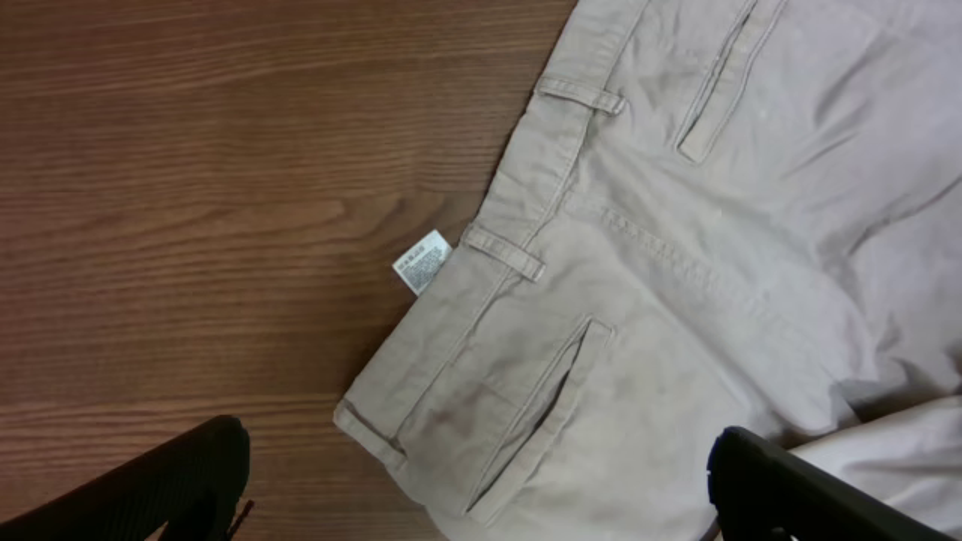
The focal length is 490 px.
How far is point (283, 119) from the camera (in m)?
0.316
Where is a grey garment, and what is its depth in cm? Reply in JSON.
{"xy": [696, 284], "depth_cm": 31.2}
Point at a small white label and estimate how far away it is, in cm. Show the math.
Position in the image: (418, 263)
Endpoints: (405, 281), (445, 240)
Apparent size = √((445 − 405)² + (281 − 240)²) = 57 px
True size ≈ 3.7 cm
Depth = focal length × true size ÷ apparent size = 490 × 3.7 ÷ 57 = 31.8 cm
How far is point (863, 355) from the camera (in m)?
0.311
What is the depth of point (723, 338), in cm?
31.1
